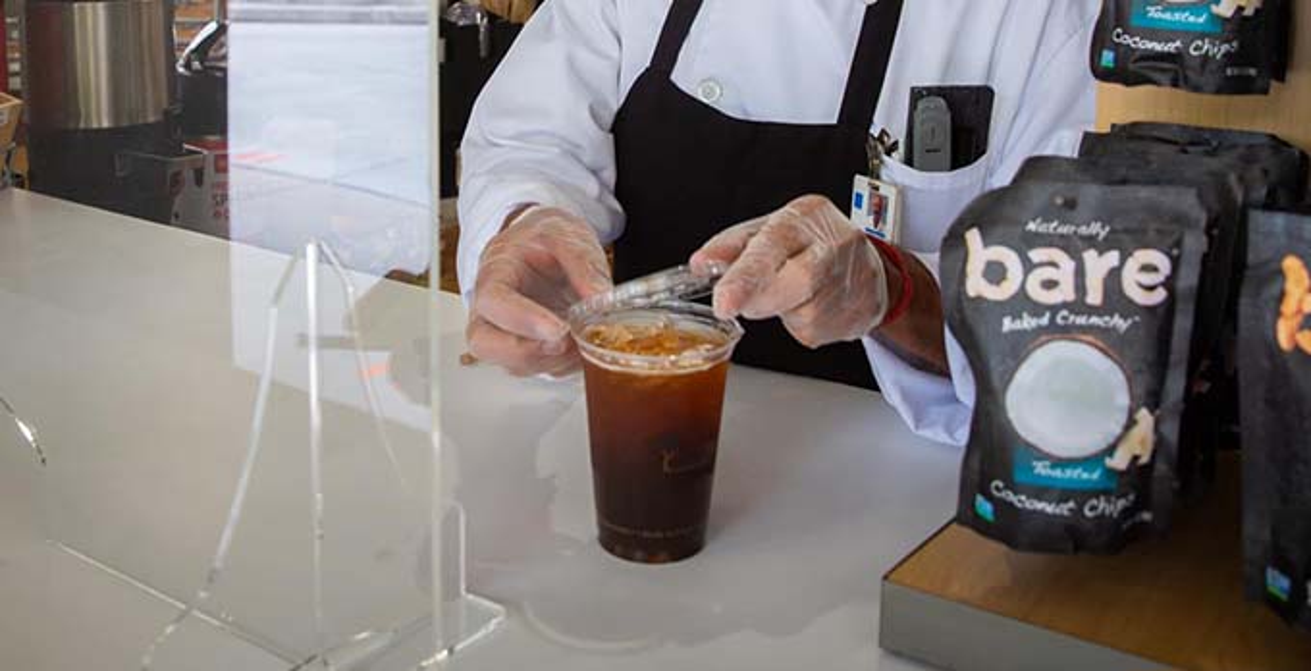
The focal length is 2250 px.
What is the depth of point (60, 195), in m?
1.250
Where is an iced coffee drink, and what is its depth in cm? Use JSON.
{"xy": [654, 425], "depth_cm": 129.5}
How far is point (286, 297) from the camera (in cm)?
117.2
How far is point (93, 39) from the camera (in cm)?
121.8
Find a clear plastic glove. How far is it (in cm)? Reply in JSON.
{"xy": [801, 272], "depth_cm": 141.5}
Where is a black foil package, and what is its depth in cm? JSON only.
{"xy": [1074, 357], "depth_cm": 115.5}
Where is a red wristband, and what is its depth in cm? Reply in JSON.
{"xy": [905, 284], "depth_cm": 158.4}
